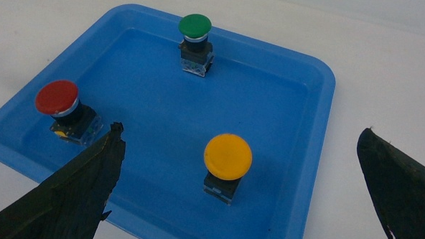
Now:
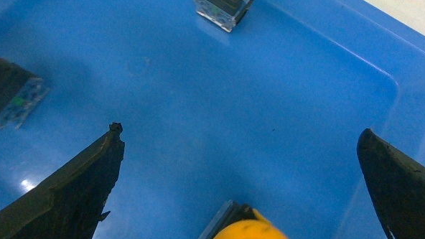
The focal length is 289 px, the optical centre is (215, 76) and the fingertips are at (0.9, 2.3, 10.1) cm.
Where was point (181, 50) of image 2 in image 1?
[177, 91]
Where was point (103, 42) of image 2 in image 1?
[131, 94]
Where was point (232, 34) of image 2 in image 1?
[206, 78]
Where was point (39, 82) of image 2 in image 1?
[99, 118]
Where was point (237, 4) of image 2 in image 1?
[204, 58]
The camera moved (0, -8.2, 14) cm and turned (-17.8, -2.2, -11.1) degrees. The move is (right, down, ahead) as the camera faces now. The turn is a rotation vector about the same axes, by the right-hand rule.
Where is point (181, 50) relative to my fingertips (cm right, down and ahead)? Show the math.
In image 1: (177, 91)
Lens distortion: small
Without the rotation = (177, 91) rotated by (17.8, 2.2, 11.1) degrees = (194, -7)
Parallax in y = -7 - 50 = -57 px
Pixels from centre = -7 - 76 = -83 px
Depth = (focal length × move down - pixels from centre × move ahead) / parallax = (289 × (-8.2) - (-83) × 14) / (-57) = (-2369.8 - (-1162)) / (-57) = -1207.8 / (-57) = 21.2 cm
Right of the camera = (x - centre x) × depth / focal length = (181 - 215) × 21.2 / 289 = -2.5 cm
Down from the camera = (y - centre y) × depth / focal length = (50 - 76) × 21.2 / 289 = -1.9 cm
From the fingertips = (right, down, depth) - fingertips = (-2.5, -1.9, 21.2) - (0.9, 2.3, 10.1) = (-3.4, -4.2, 11.1) cm
If I closed now, would that point be between the fingertips? no
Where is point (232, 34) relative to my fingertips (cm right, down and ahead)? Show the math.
In image 1: (206, 78)
Lens distortion: small
Without the rotation = (206, 78) rotated by (17.8, 2.2, 11.1) degrees = (226, -15)
Parallax in y = -15 - 34 = -49 px
Pixels from centre = -15 - 76 = -91 px
Depth = (focal length × move down - pixels from centre × move ahead) / parallax = (289 × (-8.2) - (-91) × 14) / (-49) = (-2369.8 - (-1274)) / (-49) = -1095.8 / (-49) = 22.4 cm
Right of the camera = (x - centre x) × depth / focal length = (232 - 215) × 22.4 / 289 = 1.3 cm
Down from the camera = (y - centre y) × depth / focal length = (34 - 76) × 22.4 / 289 = -3.3 cm
From the fingertips = (right, down, depth) - fingertips = (1.3, -3.3, 22.4) - (0.9, 2.3, 10.1) = (0.4, -5.6, 12.3) cm
If I closed now, would that point be between the fingertips? no
